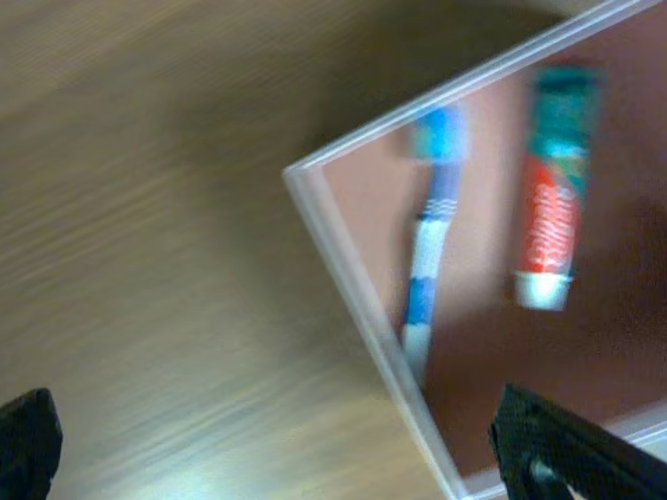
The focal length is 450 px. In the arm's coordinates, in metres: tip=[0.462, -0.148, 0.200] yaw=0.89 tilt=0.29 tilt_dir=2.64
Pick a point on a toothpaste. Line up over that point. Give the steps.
Toothpaste: at (550, 195)
Spot straight below the gripper: (295, 249)
Gap right in the image ~ 0.151 m
Gap up in the image ~ 0.040 m
Image right, in the arm's axes = (cos(yaw), sin(yaw)) = (cos(0.89), sin(0.89)) = (0.629, 0.777)
Image up, in the arm's axes = (-sin(yaw), cos(yaw)) = (-0.777, 0.629)
Move = gap right * image right + gap up * image up = 0.151 * (0.629, 0.777) + 0.040 * (-0.777, 0.629) = (0.064, 0.142) m
New position = tip + move = (0.462, -0.148) + (0.064, 0.142) = (0.526, -0.006) m
Length of the move = sqrt(0.064**2 + 0.142**2) = 0.156 m
Lined up to begin with (within 0.02 m)? 0.156 >= 0.02, so no
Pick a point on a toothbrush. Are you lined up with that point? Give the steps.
Toothbrush: at (431, 264)
Spot straight below the gripper: (295, 249)
Gap right in the image ~ 0.090 m
Gap up in the image ~ -0.008 m
Image right, in the arm's axes = (cos(yaw), sin(yaw)) = (cos(0.89), sin(0.89)) = (0.629, 0.777)
Image up, in the arm's axes = (-sin(yaw), cos(yaw)) = (-0.777, 0.629)
Move = gap right * image right + gap up * image up = 0.090 * (0.629, 0.777) + (-0.008) * (-0.777, 0.629) = (0.063, 0.065) m
New position = tip + move = (0.462, -0.148) + (0.063, 0.065) = (0.525, -0.083) m
Length of the move = sqrt(0.063**2 + 0.065**2) = 0.091 m
Lined up (within 0.02 m)? 0.091 >= 0.02, so no
